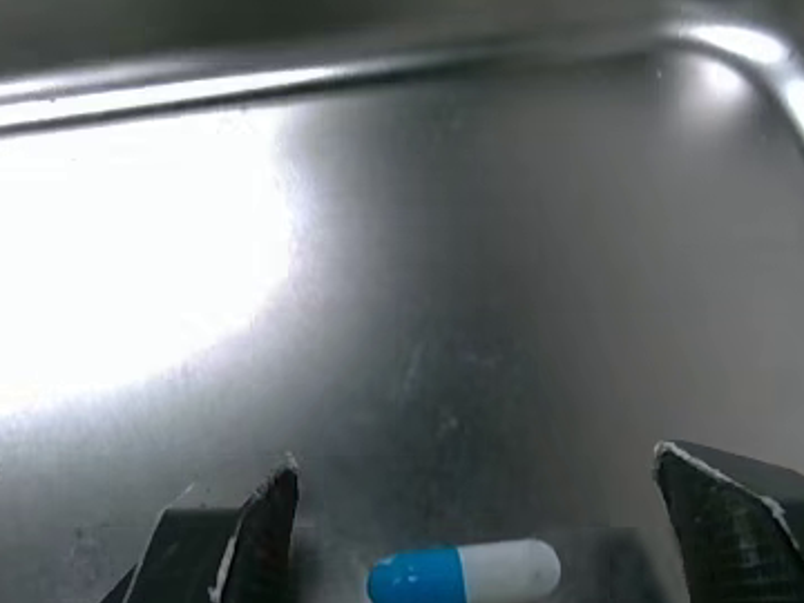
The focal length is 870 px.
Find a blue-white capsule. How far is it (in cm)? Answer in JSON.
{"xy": [447, 581], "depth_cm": 10.1}
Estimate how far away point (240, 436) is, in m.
0.112
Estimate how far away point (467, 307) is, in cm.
12.2
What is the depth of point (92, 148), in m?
0.136
